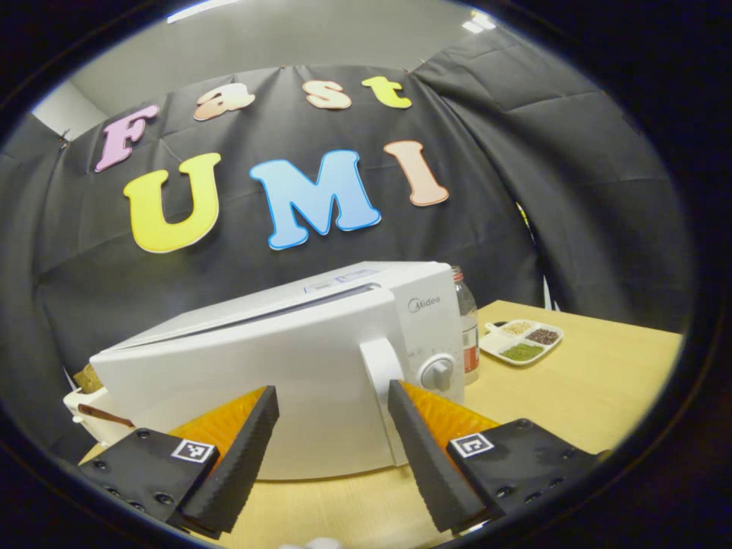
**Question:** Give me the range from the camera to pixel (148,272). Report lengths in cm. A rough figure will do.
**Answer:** approximately 47 cm

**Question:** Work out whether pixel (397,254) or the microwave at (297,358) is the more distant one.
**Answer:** pixel (397,254)

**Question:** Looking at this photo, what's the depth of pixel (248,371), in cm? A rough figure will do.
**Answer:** approximately 16 cm

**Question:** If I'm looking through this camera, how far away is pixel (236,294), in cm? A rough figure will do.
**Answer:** approximately 58 cm

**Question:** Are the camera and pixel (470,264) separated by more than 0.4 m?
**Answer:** yes

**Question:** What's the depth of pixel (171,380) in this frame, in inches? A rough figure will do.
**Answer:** approximately 6 in

